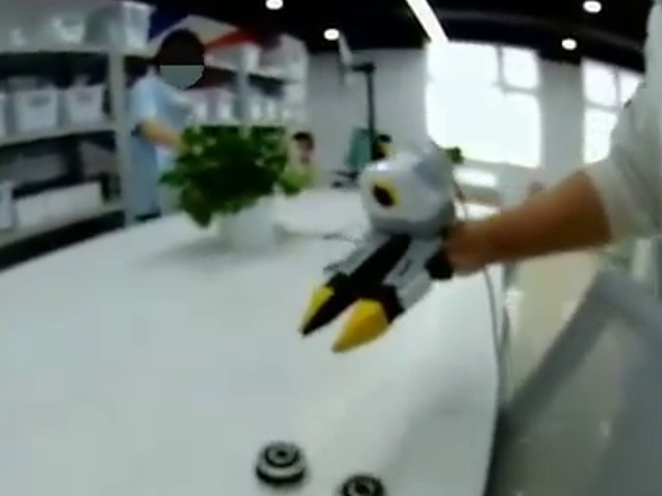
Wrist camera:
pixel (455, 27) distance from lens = 4.71 meters.
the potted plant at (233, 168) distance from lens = 0.88 meters.
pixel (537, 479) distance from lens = 0.27 meters.
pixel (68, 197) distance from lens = 2.26 meters.
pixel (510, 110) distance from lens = 4.65 meters.
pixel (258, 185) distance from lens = 0.90 meters.
